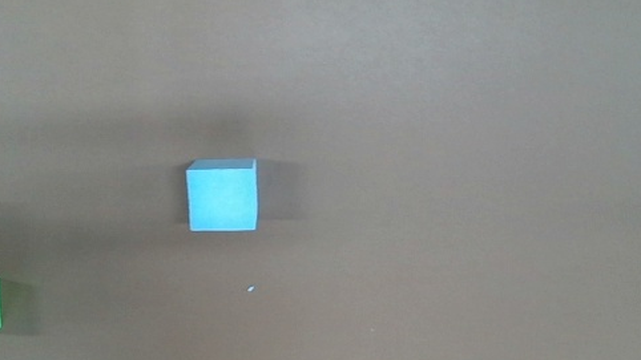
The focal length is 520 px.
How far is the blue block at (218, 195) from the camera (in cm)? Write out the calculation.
Actual size ≈ 6.3 cm
Edges: (188, 195), (257, 195)
Size in pixels = 257 - 188 = 69 px
Depth = focal length × actual size / size in pixels = 520 × 6.3 / 69 = 47.5 cm
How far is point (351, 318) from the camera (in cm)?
58.1
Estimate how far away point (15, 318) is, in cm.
55.4
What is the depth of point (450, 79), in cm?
51.5
